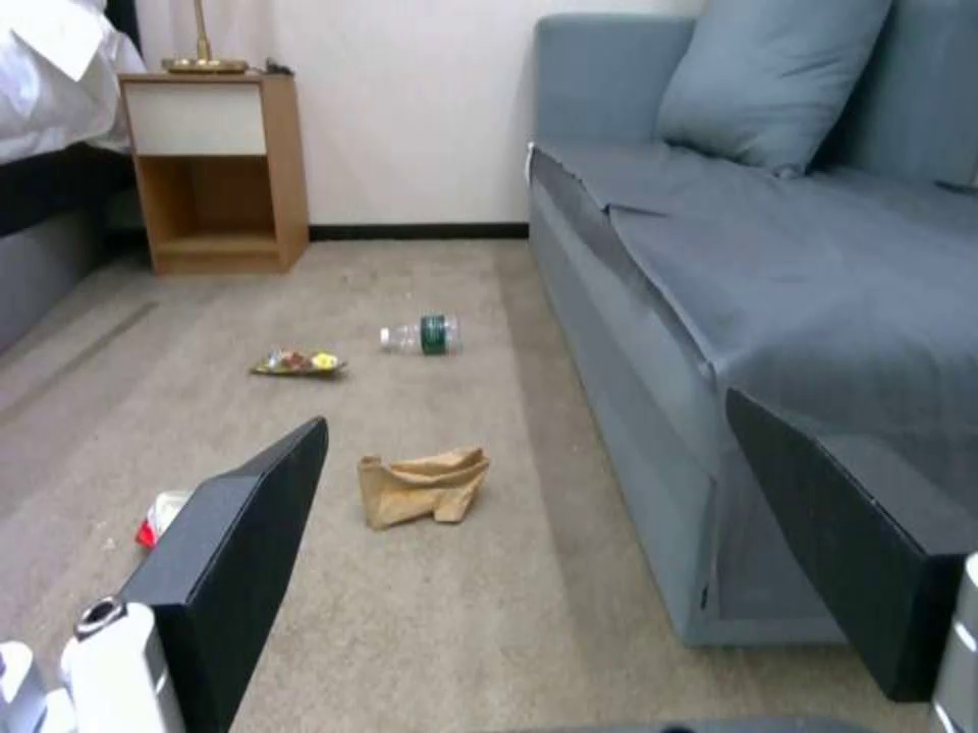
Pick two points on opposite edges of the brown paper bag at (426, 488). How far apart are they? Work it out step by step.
Real size ≈ 16.9 cm
Edges: (361, 493), (481, 484)
Apparent size = sqrt((481 - 361)^2 + (493 - 484)^2) = 120 px
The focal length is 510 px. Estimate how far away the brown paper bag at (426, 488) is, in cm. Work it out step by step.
Distance = focal length * real size / apparent size = 510 * 16.9 / 120 = 71.8 cm
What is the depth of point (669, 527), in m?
0.532
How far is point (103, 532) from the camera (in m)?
0.689
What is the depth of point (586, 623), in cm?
58.1
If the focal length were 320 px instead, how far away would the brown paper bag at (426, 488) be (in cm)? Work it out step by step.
Distance = focal length * real size / apparent size = 320 * 16.9 / 120 = 45.1 cm
